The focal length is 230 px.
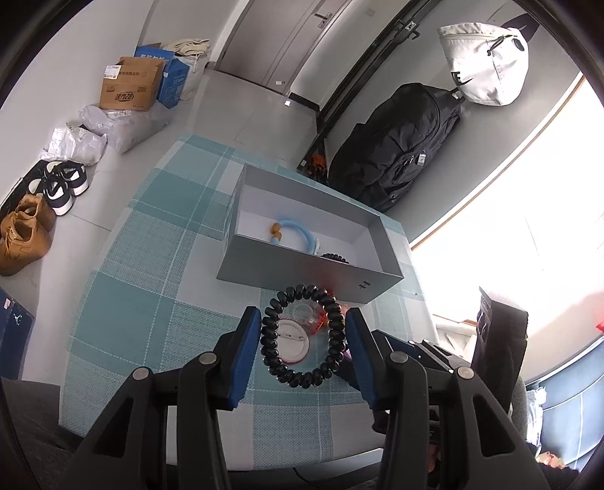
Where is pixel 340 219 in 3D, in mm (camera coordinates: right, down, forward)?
(49, -48, 288)

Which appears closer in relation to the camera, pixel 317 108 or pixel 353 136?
pixel 353 136

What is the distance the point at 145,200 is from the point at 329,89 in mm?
2497

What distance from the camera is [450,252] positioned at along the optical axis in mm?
556

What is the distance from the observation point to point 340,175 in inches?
25.48

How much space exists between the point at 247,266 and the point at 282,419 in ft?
0.429

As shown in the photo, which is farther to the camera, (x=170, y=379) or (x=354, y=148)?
(x=354, y=148)

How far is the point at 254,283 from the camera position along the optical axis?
0.210 m

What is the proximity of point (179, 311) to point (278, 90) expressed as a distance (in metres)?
2.566

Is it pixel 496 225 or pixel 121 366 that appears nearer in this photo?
pixel 121 366

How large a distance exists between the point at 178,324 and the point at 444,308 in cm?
99.8

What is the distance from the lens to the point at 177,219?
0.682 feet

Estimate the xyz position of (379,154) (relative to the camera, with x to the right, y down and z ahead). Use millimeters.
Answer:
(197, -259, 524)

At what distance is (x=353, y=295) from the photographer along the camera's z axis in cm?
25.1

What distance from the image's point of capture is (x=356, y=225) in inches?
11.75

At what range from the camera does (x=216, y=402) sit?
0.062 m

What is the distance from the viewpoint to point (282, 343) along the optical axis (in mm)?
192

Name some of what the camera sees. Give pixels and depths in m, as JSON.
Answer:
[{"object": "grey cardboard box", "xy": [302, 275], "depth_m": 0.205}, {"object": "checked counter", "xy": [151, 271], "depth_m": 0.167}]
